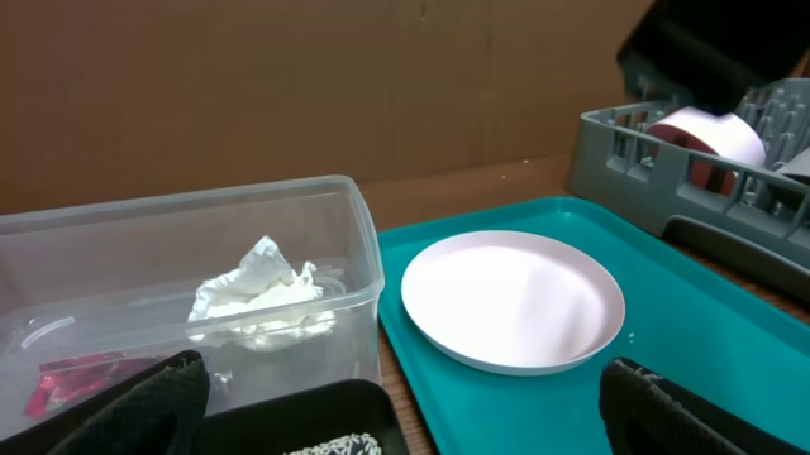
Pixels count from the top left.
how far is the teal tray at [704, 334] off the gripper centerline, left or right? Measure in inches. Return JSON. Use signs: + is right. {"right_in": 9.4}
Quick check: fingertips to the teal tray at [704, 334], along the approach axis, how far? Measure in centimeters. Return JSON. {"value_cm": 18.5}
